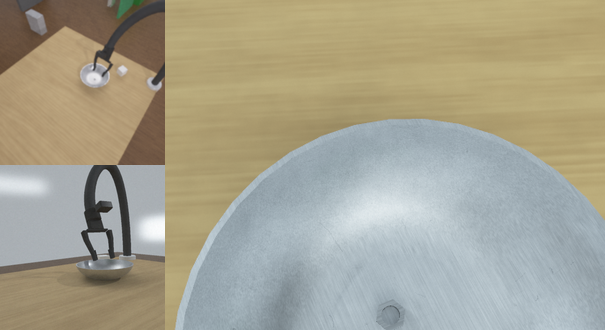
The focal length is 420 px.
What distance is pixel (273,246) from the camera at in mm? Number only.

199

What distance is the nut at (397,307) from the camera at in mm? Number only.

197

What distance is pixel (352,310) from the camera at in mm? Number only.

203

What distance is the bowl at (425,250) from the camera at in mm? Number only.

214

